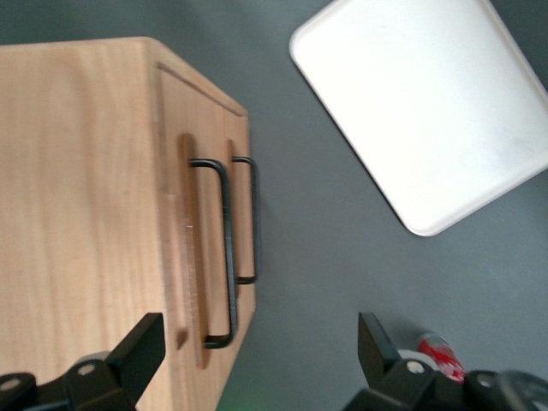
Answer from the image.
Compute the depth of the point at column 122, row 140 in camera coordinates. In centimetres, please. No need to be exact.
22
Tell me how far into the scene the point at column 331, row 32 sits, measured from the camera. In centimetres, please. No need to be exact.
50
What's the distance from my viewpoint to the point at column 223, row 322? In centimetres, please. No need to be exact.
33
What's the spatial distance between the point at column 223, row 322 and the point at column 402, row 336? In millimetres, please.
375
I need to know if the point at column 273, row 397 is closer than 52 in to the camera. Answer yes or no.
yes
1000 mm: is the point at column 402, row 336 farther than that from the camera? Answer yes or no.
no
